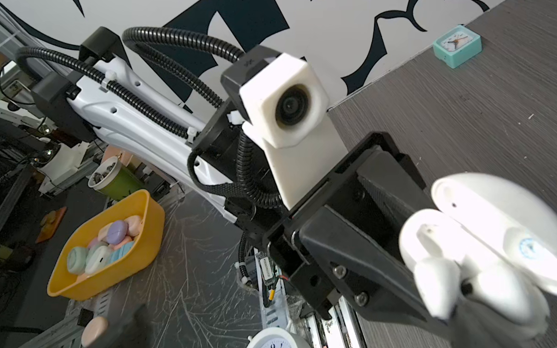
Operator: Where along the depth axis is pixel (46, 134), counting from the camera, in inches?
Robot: Approx. 41.6 in
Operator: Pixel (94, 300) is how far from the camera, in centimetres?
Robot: Approx. 69.1 cm
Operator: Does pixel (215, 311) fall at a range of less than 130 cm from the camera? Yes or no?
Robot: Yes
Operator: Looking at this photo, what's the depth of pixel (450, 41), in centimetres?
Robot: Approx. 52.6 cm
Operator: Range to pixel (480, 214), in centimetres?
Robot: Approx. 9.6 cm
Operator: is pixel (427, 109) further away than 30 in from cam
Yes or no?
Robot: No
